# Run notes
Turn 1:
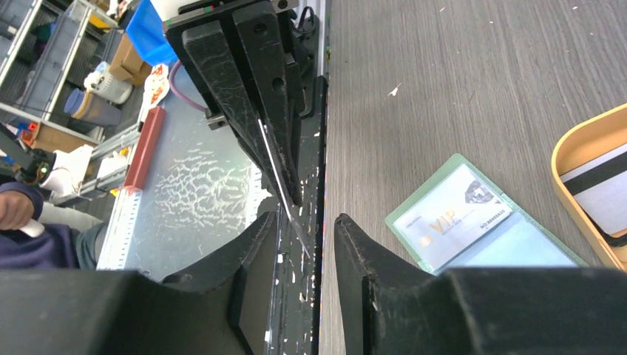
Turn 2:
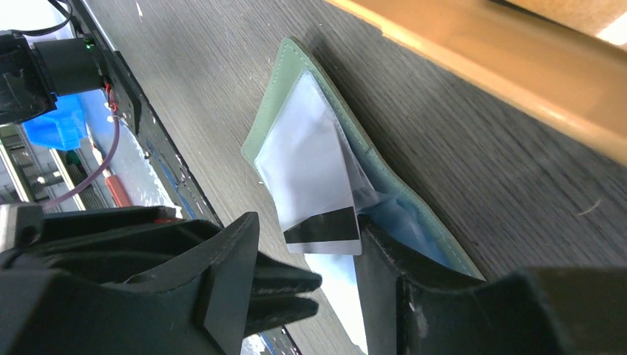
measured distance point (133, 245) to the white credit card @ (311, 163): 0.08 metres
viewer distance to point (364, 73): 0.12 metres
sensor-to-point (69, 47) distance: 0.37 metres
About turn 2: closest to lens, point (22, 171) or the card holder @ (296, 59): The card holder @ (296, 59)
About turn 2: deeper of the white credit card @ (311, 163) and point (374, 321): The white credit card @ (311, 163)
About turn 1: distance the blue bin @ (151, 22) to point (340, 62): 0.58 metres
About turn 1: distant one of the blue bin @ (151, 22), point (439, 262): The blue bin @ (151, 22)
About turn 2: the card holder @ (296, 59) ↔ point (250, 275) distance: 0.09 metres
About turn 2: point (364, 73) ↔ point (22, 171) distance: 4.55 metres
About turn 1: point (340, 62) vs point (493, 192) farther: Point (340, 62)
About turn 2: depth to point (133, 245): 0.13 metres
